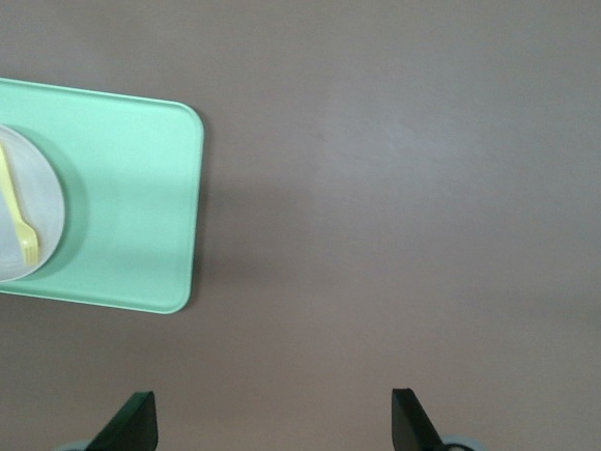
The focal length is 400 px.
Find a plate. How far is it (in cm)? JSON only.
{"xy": [36, 184], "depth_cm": 49.2}
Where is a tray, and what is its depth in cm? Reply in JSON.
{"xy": [124, 154], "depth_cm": 48.9}
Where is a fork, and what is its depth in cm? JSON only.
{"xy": [27, 238], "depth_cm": 50.1}
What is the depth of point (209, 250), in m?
0.51
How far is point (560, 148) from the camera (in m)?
0.48
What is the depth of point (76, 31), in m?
0.46
